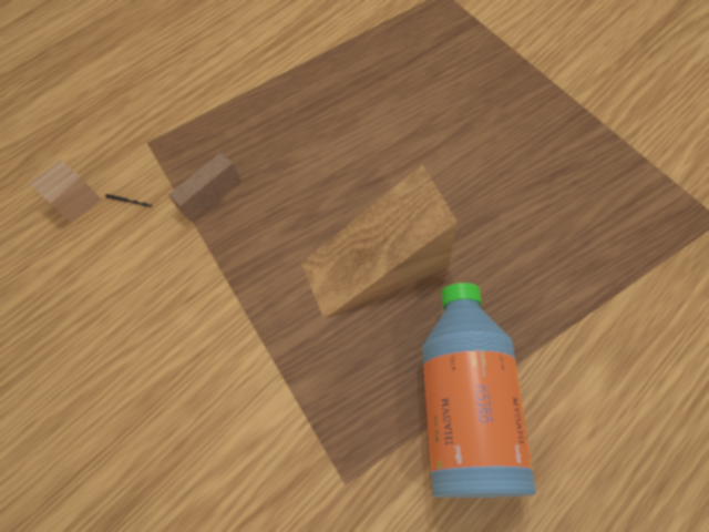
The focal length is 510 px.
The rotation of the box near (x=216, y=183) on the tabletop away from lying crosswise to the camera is 47 degrees.
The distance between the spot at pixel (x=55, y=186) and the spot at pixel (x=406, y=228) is 13 inches.
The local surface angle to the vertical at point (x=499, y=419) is 71 degrees.
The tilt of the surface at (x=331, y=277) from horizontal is 33 degrees.
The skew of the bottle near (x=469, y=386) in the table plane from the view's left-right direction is 90 degrees.
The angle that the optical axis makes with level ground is 63 degrees.
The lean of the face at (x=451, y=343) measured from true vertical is 63 degrees.
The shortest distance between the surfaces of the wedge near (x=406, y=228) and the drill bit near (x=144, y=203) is 7 inches.
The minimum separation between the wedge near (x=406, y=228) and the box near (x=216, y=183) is 5 inches.
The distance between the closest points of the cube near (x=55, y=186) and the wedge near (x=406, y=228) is 9 inches.
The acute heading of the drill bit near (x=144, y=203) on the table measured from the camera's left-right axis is 17 degrees.
